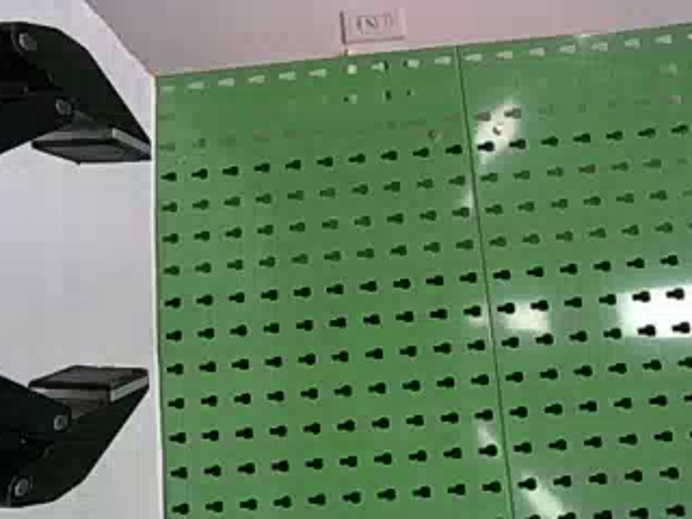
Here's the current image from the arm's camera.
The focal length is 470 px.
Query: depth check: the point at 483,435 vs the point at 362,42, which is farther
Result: The point at 362,42.
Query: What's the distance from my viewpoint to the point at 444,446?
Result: Around 26.2 inches.
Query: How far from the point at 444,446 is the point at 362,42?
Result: Around 28.9 inches.
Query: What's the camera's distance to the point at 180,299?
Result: Around 28.0 inches.
